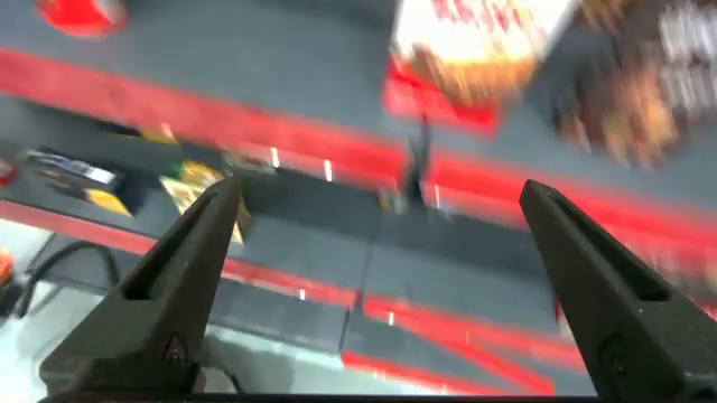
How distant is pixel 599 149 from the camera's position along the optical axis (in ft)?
1.056

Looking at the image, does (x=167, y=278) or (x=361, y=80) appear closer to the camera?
(x=167, y=278)

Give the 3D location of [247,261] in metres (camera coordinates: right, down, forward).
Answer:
(-0.202, 0.097, 0.631)

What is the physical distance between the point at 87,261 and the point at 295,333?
0.577m

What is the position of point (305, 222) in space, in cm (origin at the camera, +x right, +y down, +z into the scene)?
(-10.7, 3.1, 67.8)

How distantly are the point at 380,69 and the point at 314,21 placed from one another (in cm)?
9.0

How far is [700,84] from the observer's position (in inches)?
9.75

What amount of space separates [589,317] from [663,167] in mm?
319

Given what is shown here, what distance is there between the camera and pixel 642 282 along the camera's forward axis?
0.085m

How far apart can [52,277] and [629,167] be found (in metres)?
1.207

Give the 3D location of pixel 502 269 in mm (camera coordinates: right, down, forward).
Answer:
(261, 119, 679)

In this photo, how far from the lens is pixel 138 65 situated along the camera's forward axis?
30.4cm

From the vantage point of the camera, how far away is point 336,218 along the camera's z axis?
0.689m

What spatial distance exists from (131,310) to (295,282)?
56.3 centimetres

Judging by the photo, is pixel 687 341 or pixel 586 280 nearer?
pixel 687 341

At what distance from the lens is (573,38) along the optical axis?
0.394 m

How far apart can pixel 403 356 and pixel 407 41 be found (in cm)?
83.7

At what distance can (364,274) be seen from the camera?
2.103 feet

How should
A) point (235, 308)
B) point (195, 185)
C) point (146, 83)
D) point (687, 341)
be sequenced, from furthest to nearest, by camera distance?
1. point (235, 308)
2. point (195, 185)
3. point (146, 83)
4. point (687, 341)

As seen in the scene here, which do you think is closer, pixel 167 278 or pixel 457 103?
pixel 167 278

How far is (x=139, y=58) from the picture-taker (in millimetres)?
307

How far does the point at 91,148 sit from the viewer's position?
693 mm

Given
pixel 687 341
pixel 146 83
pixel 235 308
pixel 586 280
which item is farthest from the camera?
pixel 235 308
